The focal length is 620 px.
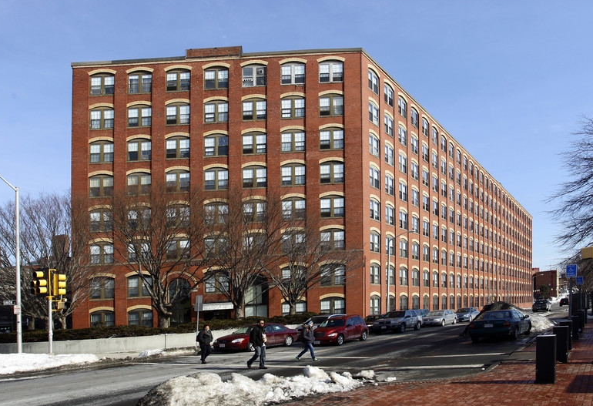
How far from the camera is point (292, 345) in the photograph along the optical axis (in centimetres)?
3242

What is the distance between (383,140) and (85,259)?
94.3 feet

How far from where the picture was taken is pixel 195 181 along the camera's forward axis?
177ft

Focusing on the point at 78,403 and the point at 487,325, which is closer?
the point at 78,403

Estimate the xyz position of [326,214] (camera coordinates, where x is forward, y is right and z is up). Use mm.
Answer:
(52525, 2566, -964)

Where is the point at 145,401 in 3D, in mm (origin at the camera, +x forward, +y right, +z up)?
(11358, -2746, -3602)

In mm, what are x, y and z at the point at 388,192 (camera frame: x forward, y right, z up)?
(58673, 8680, 1028)

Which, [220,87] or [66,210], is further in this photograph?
[220,87]

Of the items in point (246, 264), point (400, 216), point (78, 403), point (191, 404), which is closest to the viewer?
point (191, 404)

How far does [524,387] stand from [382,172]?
45.4 m

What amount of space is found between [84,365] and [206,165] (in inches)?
1223

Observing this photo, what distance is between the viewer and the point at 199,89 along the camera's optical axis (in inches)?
2167

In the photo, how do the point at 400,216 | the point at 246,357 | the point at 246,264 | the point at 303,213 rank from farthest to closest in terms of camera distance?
the point at 400,216 > the point at 303,213 > the point at 246,264 > the point at 246,357

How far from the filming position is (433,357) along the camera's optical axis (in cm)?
2034

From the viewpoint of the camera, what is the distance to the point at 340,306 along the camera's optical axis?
171 feet

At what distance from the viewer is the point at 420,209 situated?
67.1 meters

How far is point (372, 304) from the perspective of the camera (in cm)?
5379

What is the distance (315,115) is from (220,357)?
31.1 metres

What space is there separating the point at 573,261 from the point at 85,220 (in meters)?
31.5

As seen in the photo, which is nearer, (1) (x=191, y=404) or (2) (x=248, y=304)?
(1) (x=191, y=404)

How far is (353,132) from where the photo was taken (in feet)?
173

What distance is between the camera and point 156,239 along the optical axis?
37520mm

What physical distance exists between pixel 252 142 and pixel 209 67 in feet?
26.0
